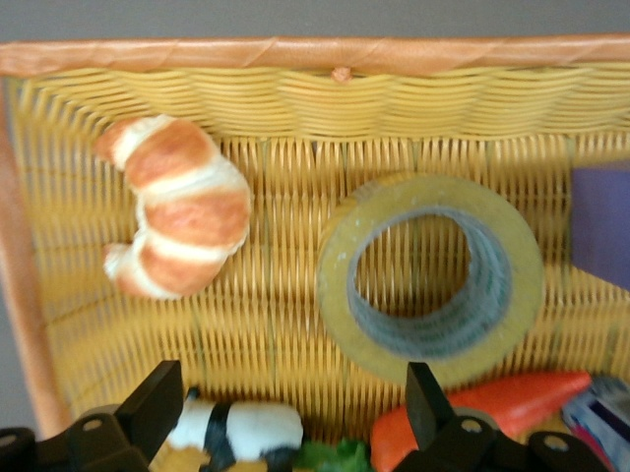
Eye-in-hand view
How much is the distance from the purple cube at (600, 225) to the tape at (430, 277)?
9.4 centimeters
How far apart, point to point, are the carrot at (526, 395) and the spot at (569, 319)?
5.7 centimeters
Range to the purple cube at (600, 225)?
20.2 centimeters
Tell me the distance from the camera to the tape at (430, 277).
24.0 centimeters
Which has the larger depth value, the carrot at (526, 395) or the spot at (253, 61)?
the carrot at (526, 395)
How far from the spot at (130, 376) is the spot at (536, 49)?
27.9 centimeters
The spot at (536, 49) and the spot at (62, 289): how much farther off is the second one?
4.6 centimeters
